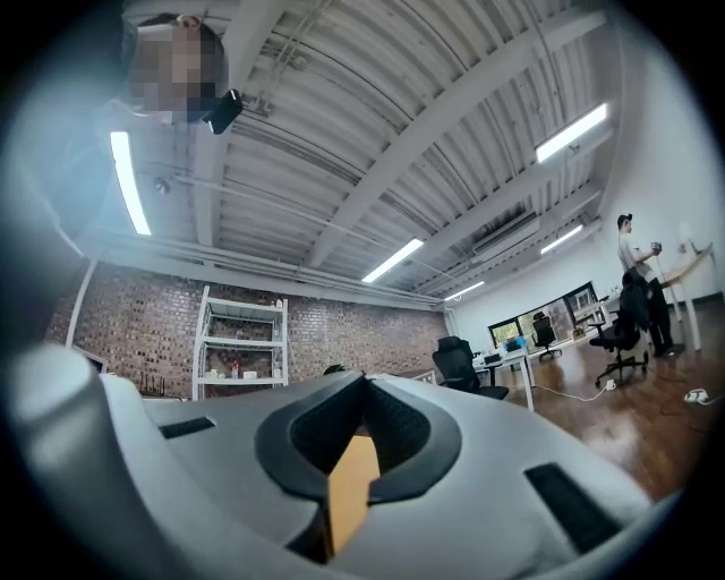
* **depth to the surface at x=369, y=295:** 3.9 m
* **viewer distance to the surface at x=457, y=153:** 1.5 m
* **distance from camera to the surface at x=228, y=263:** 2.0 m
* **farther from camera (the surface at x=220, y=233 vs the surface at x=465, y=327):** the surface at x=465, y=327
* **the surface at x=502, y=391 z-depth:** 1.2 m
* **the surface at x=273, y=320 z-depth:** 2.3 m
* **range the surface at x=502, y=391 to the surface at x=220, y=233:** 3.9 m
